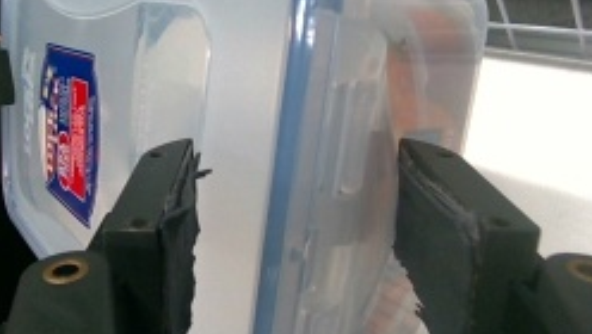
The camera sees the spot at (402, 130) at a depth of 11 cm.
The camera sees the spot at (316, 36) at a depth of 8 cm.
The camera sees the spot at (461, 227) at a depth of 8 cm.
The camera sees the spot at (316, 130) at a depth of 9 cm.
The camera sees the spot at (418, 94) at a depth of 12 cm.
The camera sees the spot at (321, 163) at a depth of 9 cm.
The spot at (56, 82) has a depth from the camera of 21 cm.
